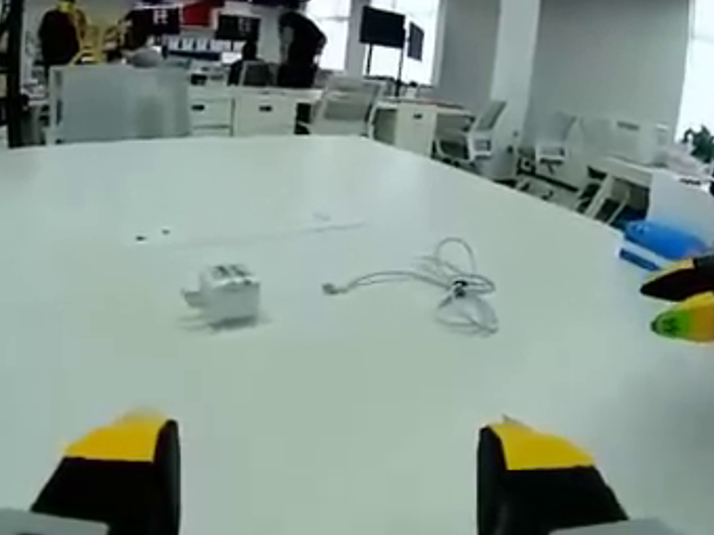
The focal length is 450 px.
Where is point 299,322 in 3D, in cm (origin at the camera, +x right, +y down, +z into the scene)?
(-4.4, 4.3, 34.1)

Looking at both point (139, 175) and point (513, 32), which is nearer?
point (139, 175)

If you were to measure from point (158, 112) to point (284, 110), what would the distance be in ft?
4.050

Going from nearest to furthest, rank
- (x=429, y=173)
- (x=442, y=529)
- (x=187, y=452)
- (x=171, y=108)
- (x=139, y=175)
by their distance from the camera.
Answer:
(x=442, y=529)
(x=187, y=452)
(x=139, y=175)
(x=429, y=173)
(x=171, y=108)

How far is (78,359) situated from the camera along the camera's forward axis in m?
0.249

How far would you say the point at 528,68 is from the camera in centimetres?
398.7

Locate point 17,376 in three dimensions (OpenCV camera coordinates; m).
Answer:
(-0.212, 0.078, 0.216)

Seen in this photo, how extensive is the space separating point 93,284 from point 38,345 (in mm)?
96

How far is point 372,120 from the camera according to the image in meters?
2.950

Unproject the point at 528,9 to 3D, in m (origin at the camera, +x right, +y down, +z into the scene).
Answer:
(1.794, -2.509, 3.665)

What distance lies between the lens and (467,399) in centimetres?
27.8

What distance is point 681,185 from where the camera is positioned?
1.556 ft

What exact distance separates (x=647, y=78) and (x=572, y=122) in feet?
3.327

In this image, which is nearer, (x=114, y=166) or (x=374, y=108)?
(x=114, y=166)

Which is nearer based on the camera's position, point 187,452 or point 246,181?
point 187,452

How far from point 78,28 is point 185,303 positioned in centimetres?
281.2

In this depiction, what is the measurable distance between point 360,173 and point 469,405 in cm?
60.7

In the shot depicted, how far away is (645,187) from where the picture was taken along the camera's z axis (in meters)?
1.942

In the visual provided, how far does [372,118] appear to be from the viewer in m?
2.850

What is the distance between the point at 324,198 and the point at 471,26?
4.060 m

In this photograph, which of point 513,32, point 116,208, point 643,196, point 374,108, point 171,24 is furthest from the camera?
point 171,24

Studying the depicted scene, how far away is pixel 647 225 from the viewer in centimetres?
52.0

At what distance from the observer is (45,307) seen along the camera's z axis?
11.37 inches
